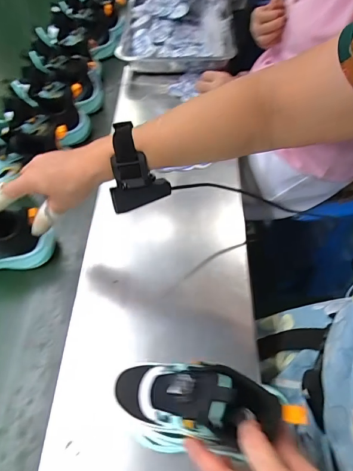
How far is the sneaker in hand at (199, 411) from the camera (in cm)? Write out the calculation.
Edges: (115, 400), (308, 421)
True span ≈ 18.5 cm
Span in pixels = sqrt((308 - 115)^2 + (421 - 400)^2) = 194 px
Focal length ≈ 350 px
Depth = focal length * true span / span in pixels = 350 * 18.5 / 194 = 33.4 cm
